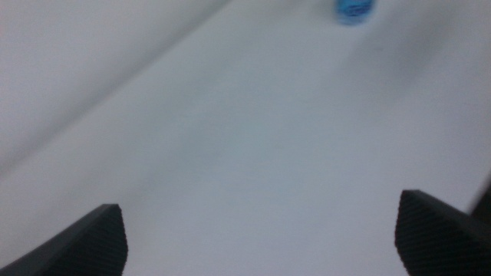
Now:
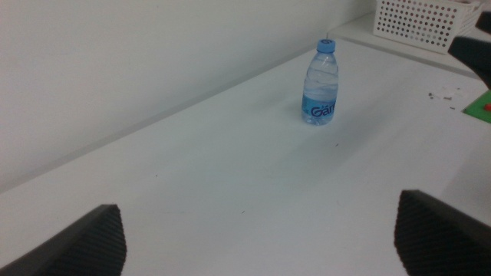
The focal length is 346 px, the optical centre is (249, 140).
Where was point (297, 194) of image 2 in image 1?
[341, 116]
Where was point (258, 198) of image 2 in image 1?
[300, 126]
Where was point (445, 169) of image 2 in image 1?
out of view
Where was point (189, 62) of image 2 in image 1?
out of view
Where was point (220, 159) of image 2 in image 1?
[253, 84]
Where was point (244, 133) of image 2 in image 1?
[274, 48]
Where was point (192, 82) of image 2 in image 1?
out of view
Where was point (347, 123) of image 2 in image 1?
[393, 18]
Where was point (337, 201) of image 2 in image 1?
[387, 119]
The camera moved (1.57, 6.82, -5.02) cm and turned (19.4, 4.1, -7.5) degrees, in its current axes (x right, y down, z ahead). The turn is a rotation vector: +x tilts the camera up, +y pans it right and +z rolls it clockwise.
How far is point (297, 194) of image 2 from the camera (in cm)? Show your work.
In image 1: (341, 116)
Lens distortion: small
With the camera's turn undone = (341, 116) rotated by (-19.4, -4.1, 7.5) degrees = (312, 246)
Disparity in y = 246 - 194 = 52 px
Pixels from centre = 246 - 140 = 106 px
Depth = (focal length * move down - pixels from centre * move ahead) / disparity = (346 * 6.82 - 106 * (-5.02)) / 52 = (2359.72 - (-532.12)) / 52 = 2891.84 / 52 = 55.6 cm
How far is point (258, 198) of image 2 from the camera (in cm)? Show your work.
In image 1: (300, 126)
Lens distortion: small
With the camera's turn undone = (300, 126) rotated by (-19.4, -4.1, 7.5) degrees = (270, 251)
Disparity in y = 251 - 198 = 53 px
Pixels from centre = 251 - 140 = 111 px
Depth = (focal length * move down - pixels from centre * move ahead) / disparity = (346 * 6.82 - 111 * (-5.02)) / 53 = (2359.72 - (-557.22)) / 53 = 2916.94 / 53 = 55.0 cm
